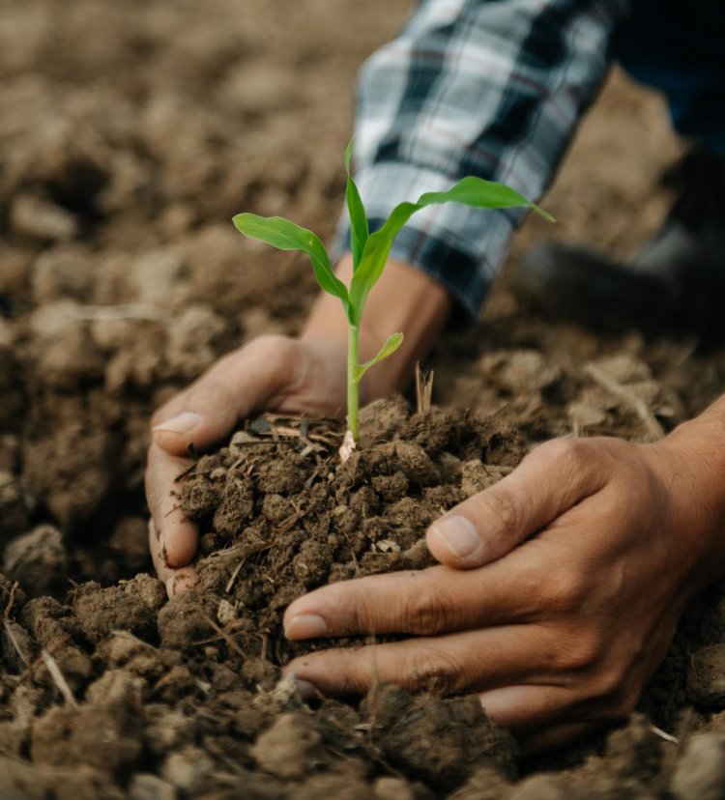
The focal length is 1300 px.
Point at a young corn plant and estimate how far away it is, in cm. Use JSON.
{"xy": [370, 259], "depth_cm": 50.5}
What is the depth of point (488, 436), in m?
0.552
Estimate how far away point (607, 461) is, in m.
0.499
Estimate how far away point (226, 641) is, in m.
0.492
